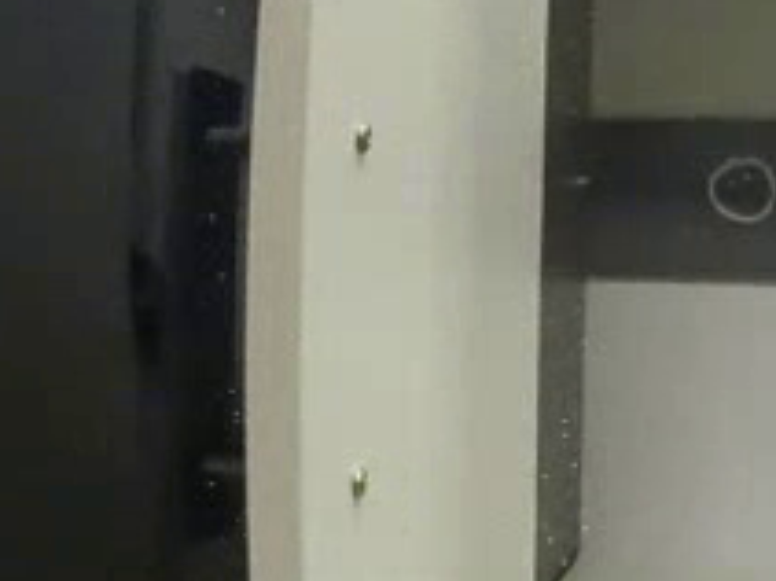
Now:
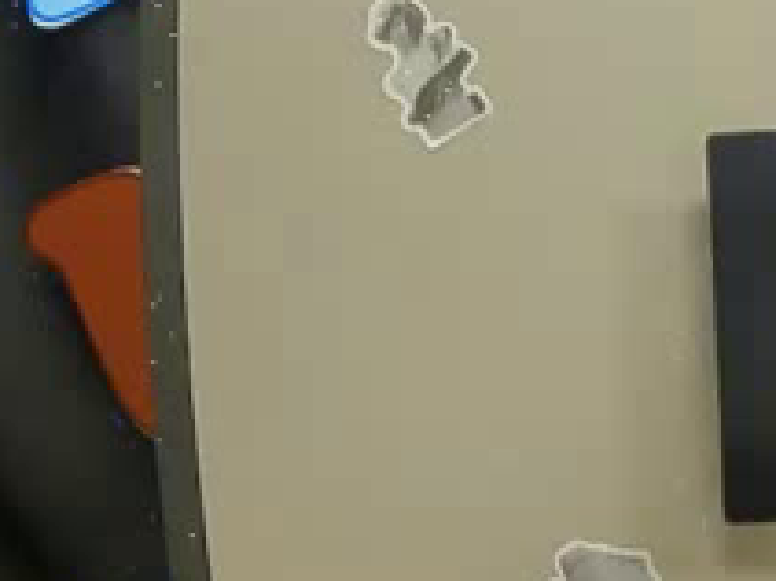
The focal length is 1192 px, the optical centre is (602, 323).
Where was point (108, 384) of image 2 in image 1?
hidden
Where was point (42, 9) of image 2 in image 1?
out of view
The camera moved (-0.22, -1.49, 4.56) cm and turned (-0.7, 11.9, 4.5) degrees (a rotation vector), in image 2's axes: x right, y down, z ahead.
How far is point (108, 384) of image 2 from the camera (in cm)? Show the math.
Match in image 1: hidden, so can't triangulate
Depth by eye ≈ 103.9 cm
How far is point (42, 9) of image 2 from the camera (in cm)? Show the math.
Match in image 1: out of view, so can't triangulate
Depth by eye ≈ 99.9 cm
